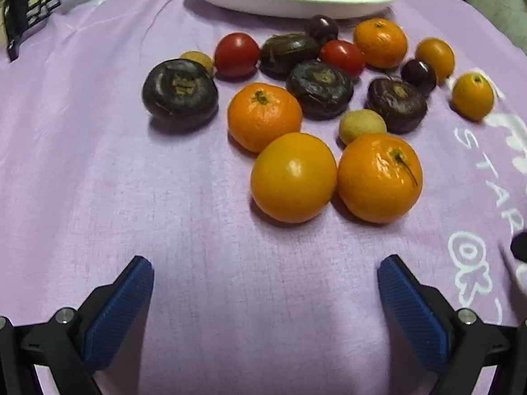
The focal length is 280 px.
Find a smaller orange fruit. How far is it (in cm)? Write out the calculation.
Pixel: (263, 112)
Edges: (229, 131), (294, 96)
Size in the image = √((294 − 229)² + (131 − 96)²) = 74 px
Actual size ≈ 3.7 cm
Depth = focal length × actual size ÷ size in the image = 280 × 3.7 ÷ 74 = 14.0 cm
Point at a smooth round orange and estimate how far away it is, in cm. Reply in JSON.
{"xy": [295, 171], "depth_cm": 10.5}
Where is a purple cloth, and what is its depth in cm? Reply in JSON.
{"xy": [268, 363], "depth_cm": 9.1}
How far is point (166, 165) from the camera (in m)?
0.141
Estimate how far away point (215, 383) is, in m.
0.085
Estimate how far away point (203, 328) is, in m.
0.098
